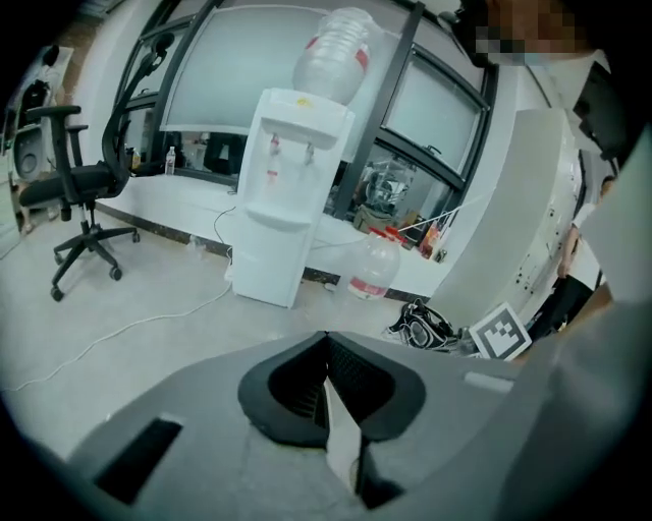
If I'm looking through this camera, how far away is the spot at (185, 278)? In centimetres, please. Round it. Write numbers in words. sixty-three centimetres
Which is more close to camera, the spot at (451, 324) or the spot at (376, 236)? the spot at (376, 236)
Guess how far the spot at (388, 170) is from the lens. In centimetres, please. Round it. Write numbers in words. one hundred centimetres
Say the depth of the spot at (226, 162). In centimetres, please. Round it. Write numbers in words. ninety-five centimetres
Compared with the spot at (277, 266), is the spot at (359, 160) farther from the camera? yes
